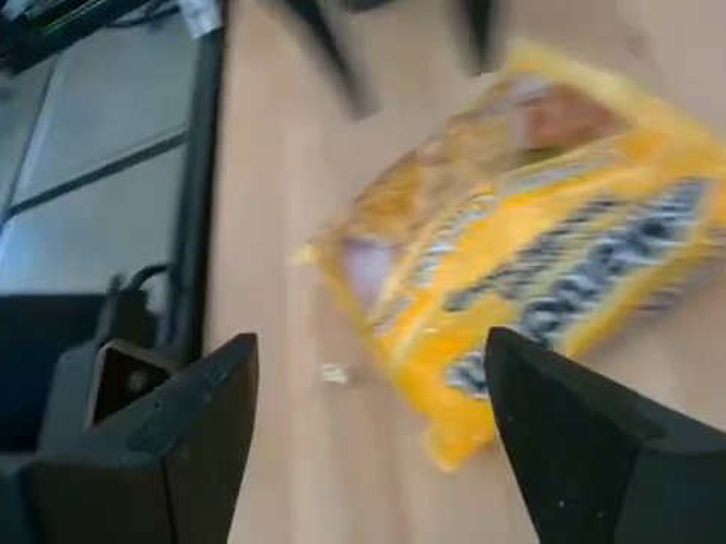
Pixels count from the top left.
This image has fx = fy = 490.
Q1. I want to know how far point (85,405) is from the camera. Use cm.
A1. 17.8

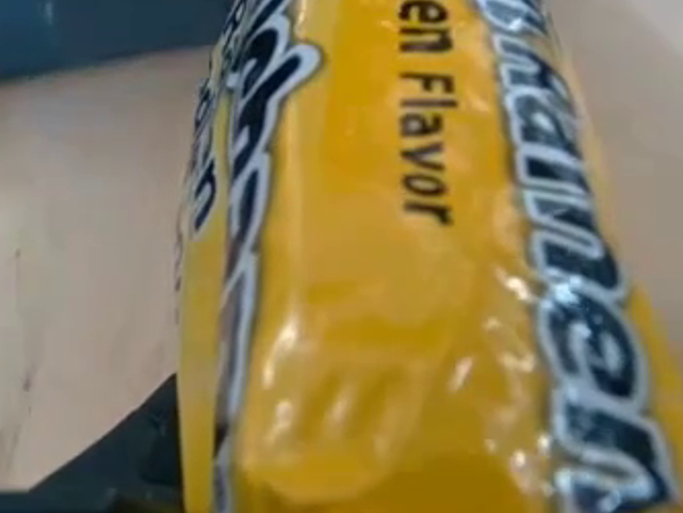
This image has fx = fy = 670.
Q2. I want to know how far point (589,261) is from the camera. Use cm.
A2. 6.4

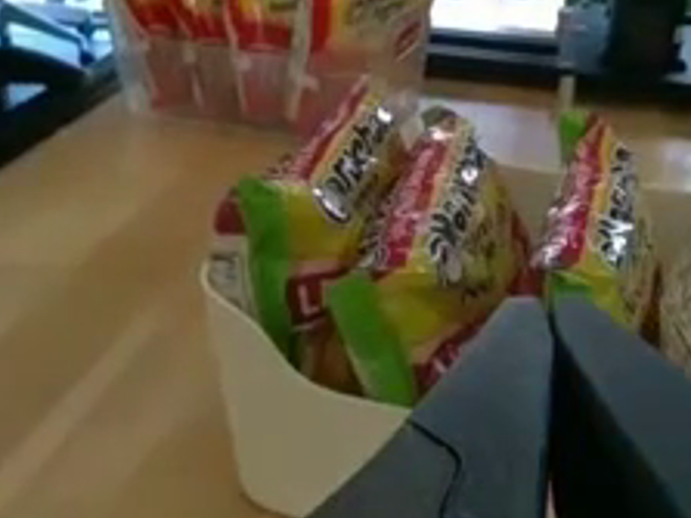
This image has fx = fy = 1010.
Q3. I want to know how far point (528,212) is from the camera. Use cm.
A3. 38.5

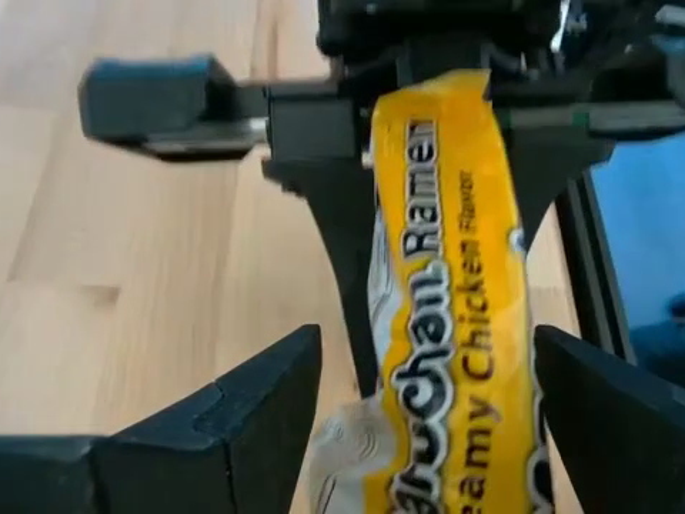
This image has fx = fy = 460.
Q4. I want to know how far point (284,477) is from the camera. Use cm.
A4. 8.1

